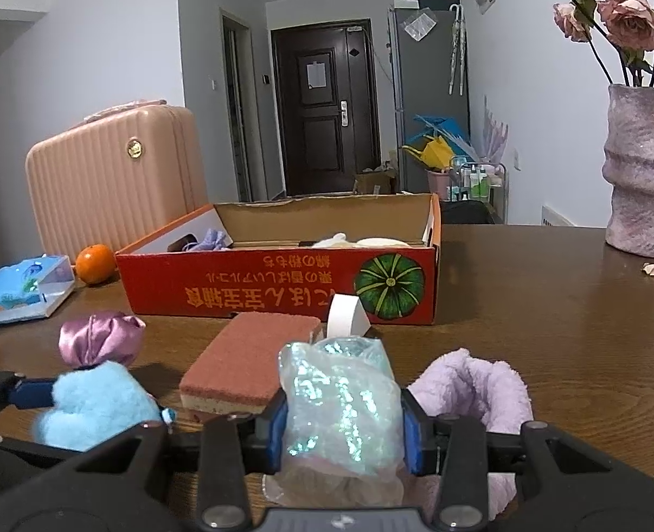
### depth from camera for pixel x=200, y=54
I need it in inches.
107.9 inches

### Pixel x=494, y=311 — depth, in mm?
346 millimeters

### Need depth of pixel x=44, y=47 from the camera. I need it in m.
2.447 meters

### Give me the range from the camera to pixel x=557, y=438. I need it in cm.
7.4 centimeters

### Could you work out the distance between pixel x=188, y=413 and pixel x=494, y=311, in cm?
27.2 centimeters

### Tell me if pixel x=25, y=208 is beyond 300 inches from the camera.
No

